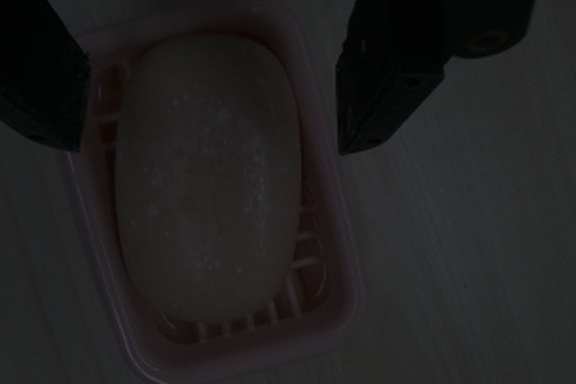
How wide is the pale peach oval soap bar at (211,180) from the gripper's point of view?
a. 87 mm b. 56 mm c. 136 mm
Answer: b
